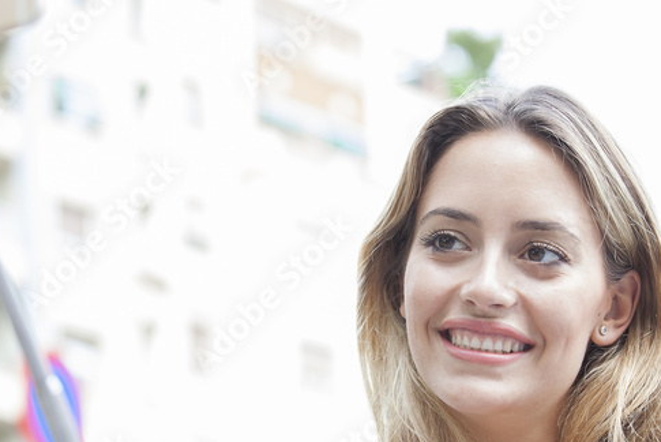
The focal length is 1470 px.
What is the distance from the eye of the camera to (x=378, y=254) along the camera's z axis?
82.1 inches

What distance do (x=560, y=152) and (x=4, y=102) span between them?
21484 mm

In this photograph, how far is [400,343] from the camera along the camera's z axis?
207 centimetres

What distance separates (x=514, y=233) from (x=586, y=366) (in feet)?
0.77

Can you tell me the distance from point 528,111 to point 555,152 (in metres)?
0.07

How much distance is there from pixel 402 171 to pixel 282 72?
99.6ft

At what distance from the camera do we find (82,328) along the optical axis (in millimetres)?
25418

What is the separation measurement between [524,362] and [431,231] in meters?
0.21

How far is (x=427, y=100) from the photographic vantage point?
30.7 meters

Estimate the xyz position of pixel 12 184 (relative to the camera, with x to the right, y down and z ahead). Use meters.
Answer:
(-5.27, -0.59, 24.83)

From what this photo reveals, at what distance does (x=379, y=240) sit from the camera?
6.79 feet

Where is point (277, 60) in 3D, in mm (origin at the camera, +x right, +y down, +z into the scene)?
(-1020, -3091, 28743)

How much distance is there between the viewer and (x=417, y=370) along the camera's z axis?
1.90m

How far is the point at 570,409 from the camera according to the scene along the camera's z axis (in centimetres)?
186

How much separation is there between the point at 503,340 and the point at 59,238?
949 inches

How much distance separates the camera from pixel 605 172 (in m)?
1.84

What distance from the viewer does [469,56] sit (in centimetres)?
2726

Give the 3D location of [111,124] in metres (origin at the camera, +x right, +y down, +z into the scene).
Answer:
(-3.98, -1.74, 27.08)
